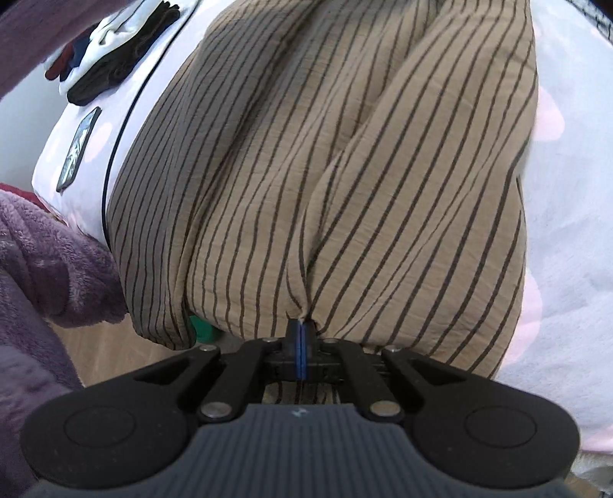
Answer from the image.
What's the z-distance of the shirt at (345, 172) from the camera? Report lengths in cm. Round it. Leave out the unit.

16

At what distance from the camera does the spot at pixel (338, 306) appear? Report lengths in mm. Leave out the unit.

151

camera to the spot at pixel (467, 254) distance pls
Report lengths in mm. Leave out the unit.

119

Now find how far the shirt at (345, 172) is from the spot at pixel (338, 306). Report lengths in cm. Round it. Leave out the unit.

7

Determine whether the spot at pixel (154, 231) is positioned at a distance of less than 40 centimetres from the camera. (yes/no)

Yes

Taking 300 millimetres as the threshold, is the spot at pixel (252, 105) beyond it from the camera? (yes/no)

No

